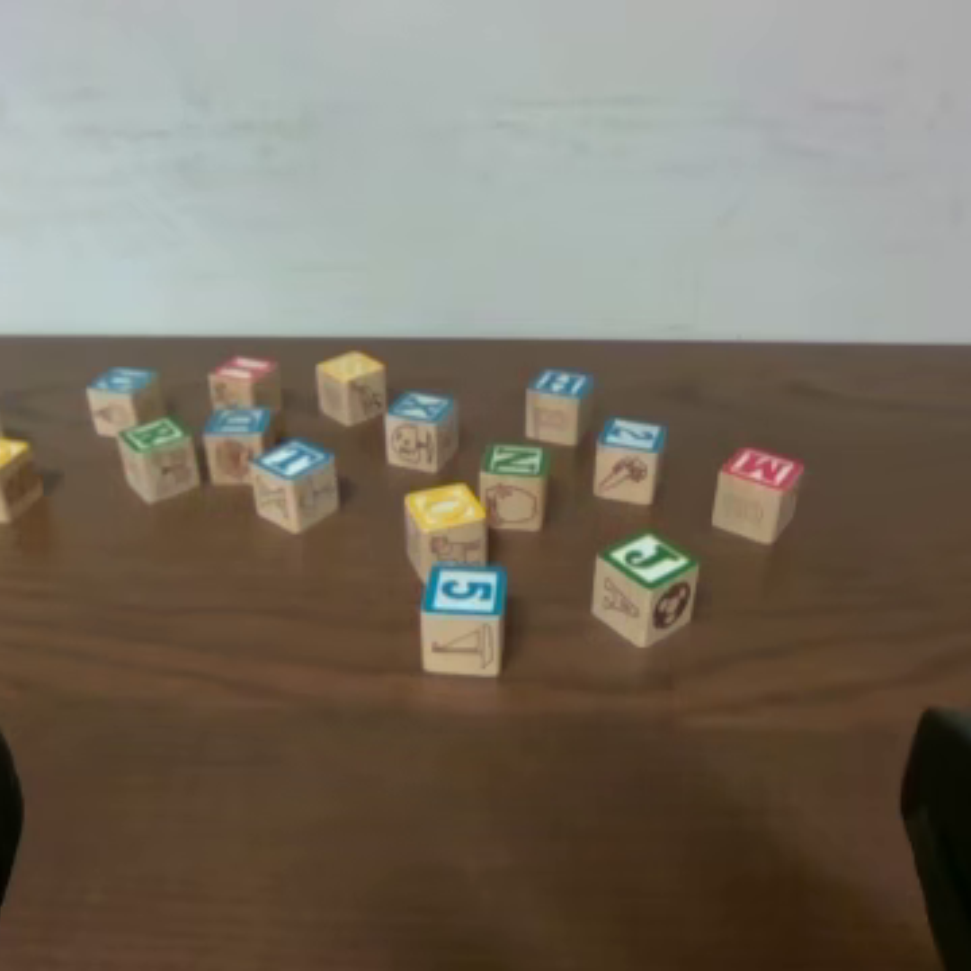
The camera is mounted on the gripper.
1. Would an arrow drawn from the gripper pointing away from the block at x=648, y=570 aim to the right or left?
left
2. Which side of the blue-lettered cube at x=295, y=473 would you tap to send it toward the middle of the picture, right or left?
left
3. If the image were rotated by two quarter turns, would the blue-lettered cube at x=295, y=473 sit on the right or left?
right
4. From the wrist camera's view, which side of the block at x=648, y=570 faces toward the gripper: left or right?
left
